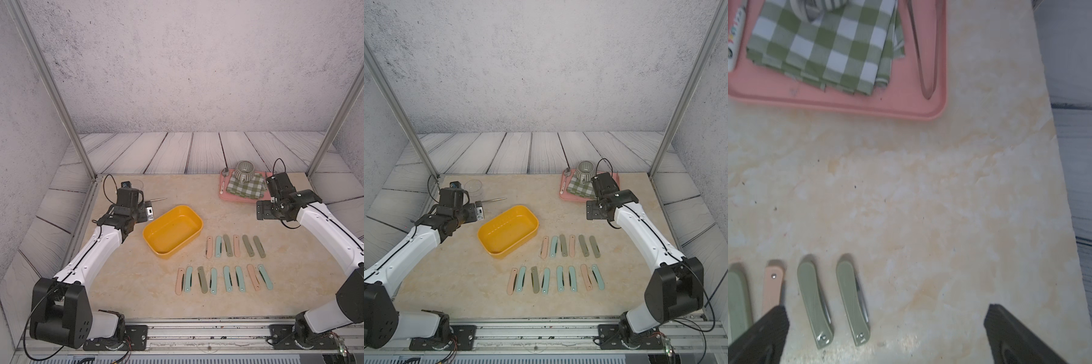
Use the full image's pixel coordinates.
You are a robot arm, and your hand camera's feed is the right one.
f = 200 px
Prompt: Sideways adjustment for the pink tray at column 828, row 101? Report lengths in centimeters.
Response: 6.4 centimeters to the left

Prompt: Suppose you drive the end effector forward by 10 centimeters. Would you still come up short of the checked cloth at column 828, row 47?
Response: yes

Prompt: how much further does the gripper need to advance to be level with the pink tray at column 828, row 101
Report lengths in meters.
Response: approx. 0.162 meters

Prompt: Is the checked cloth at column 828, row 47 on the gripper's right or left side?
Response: left

